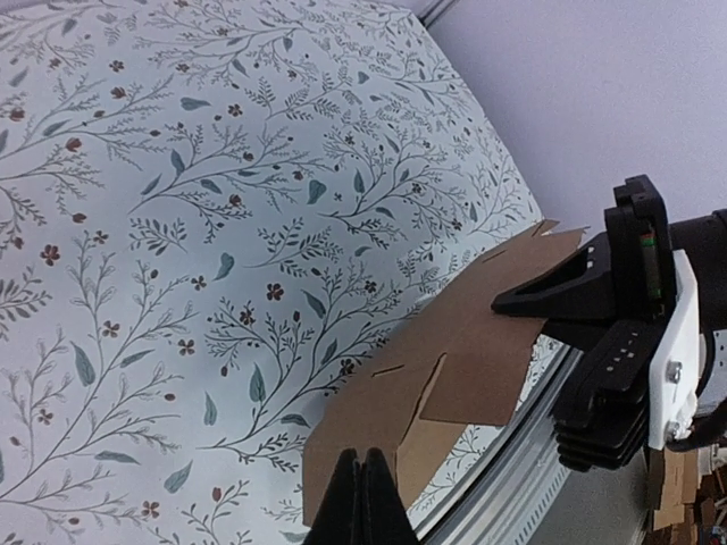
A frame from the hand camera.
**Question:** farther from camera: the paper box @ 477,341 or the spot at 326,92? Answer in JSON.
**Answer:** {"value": "spot at 326,92"}

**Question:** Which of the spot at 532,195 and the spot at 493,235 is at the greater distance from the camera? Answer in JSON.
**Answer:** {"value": "spot at 532,195"}

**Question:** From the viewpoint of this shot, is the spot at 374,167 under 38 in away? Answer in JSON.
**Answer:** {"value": true}

